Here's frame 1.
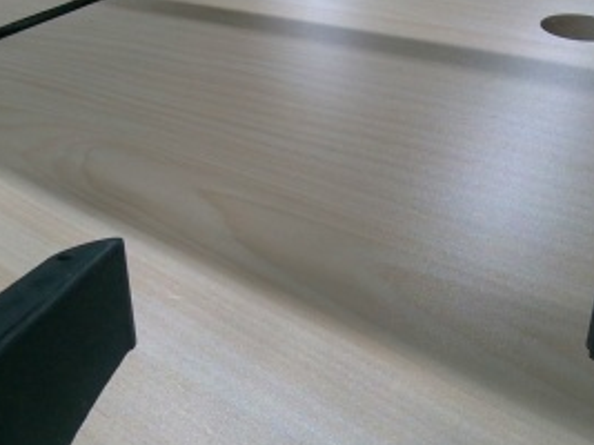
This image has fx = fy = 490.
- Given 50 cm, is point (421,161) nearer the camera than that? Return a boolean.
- true
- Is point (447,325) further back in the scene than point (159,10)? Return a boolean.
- false
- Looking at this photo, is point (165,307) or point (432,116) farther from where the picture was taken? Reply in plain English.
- It would be point (432,116).
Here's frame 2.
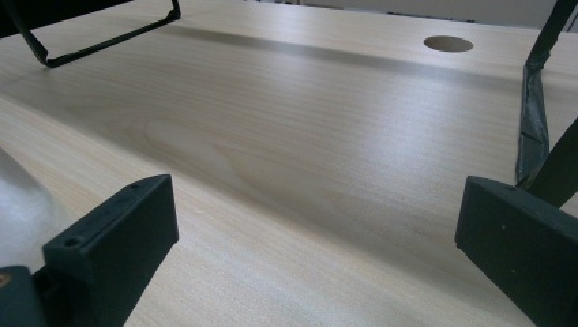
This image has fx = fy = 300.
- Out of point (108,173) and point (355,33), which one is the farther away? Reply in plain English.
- It would be point (355,33).
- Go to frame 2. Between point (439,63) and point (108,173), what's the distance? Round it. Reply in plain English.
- About 32 cm apart.
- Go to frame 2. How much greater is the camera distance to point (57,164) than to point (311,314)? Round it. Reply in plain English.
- 8 cm farther.
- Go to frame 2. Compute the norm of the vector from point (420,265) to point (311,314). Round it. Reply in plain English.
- roughly 6 cm
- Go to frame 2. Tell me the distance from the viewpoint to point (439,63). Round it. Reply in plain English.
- 31 cm.
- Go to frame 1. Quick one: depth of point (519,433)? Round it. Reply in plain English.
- Depth: 13 cm.
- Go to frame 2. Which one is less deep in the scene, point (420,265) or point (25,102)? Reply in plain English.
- Point (420,265) is closer.
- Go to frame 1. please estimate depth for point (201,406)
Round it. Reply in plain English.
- Looks like 15 cm.
